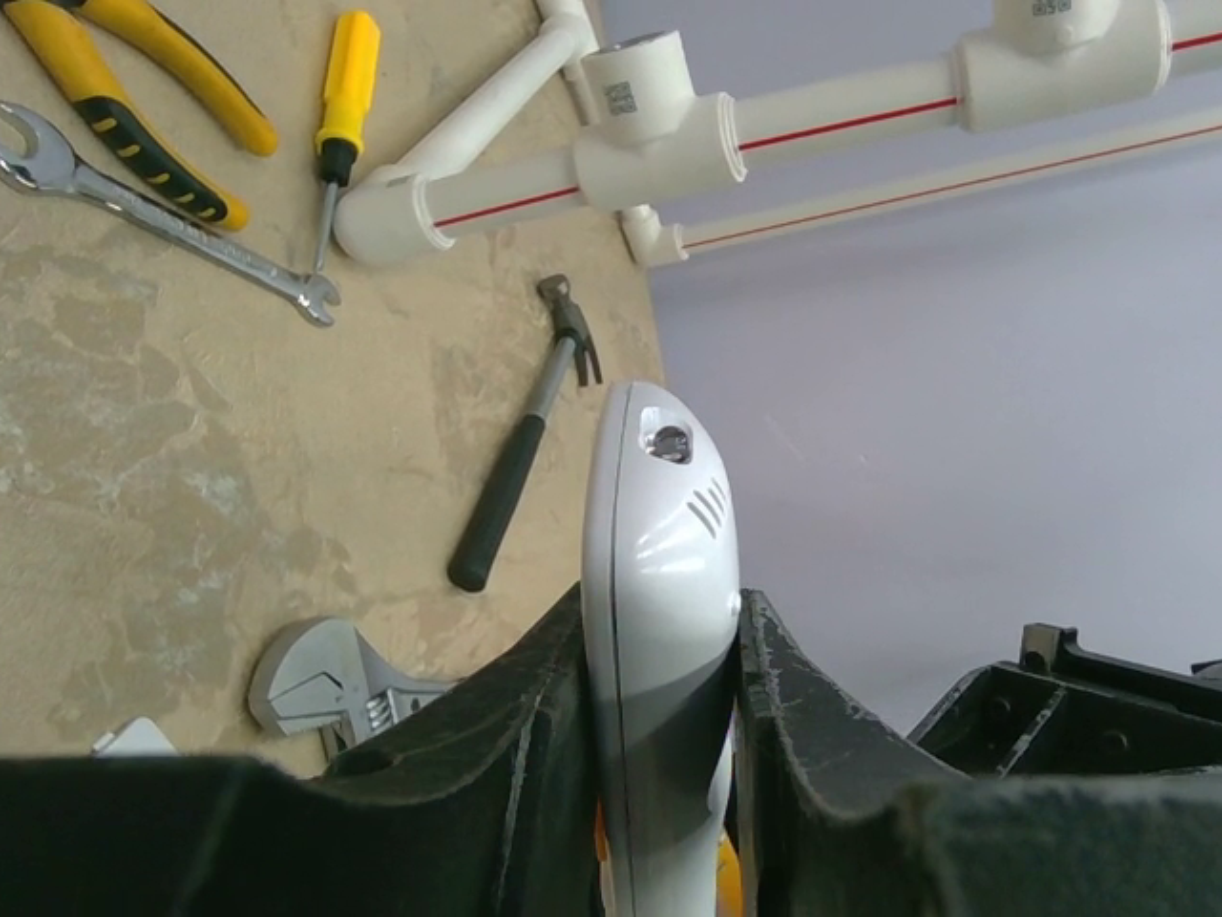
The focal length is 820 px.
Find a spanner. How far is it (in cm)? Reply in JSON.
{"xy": [48, 170], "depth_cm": 24.0}
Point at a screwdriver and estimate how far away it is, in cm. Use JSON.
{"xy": [352, 58], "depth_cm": 37.3}
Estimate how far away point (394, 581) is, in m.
0.37
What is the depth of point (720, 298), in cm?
82.8
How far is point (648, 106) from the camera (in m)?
0.30
